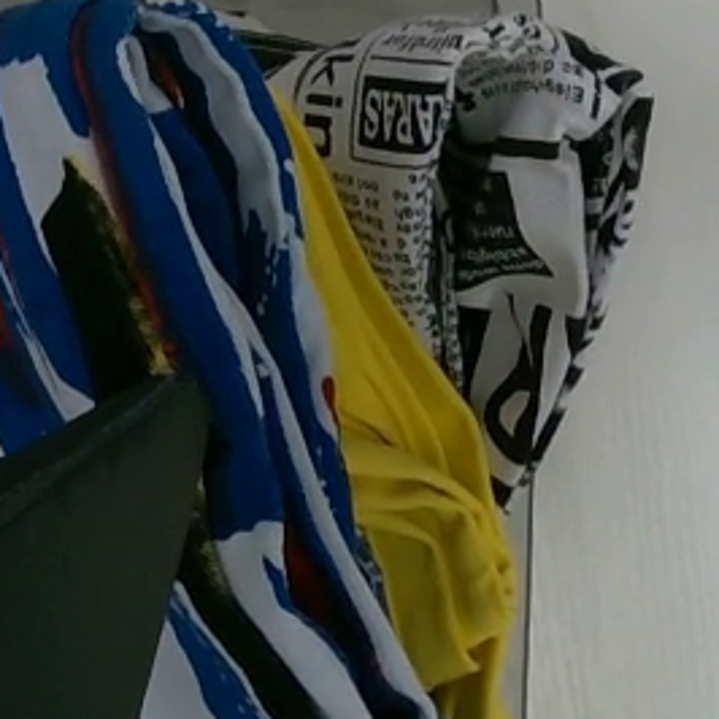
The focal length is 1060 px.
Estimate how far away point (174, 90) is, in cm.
22.0
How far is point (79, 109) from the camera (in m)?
0.209
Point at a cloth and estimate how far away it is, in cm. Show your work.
Pixel: (482, 147)
Opposite edges: (384, 288), (645, 147)
Apparent size = sqrt((645 - 384)**2 + (288 - 147)**2) = 297 px
Actual size ~ 8.7 cm
Distance from the camera = focal length * actual size / apparent size = 1060 * 8.7 / 297 = 31.1 cm
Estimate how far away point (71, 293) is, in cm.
21.5
